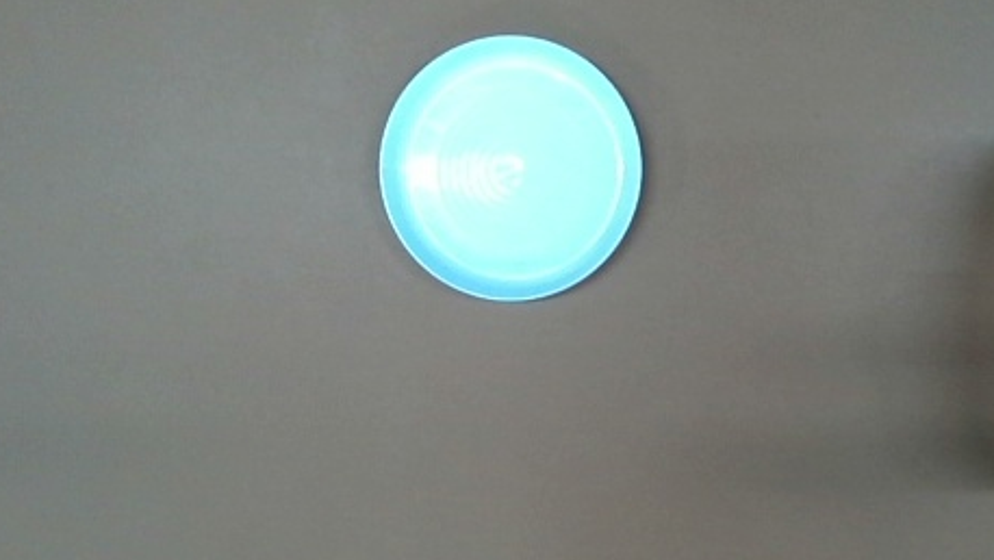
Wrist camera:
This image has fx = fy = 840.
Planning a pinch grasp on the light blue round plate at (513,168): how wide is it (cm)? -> ~18.9 centimeters
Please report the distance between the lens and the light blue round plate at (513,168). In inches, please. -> ~24.0 inches
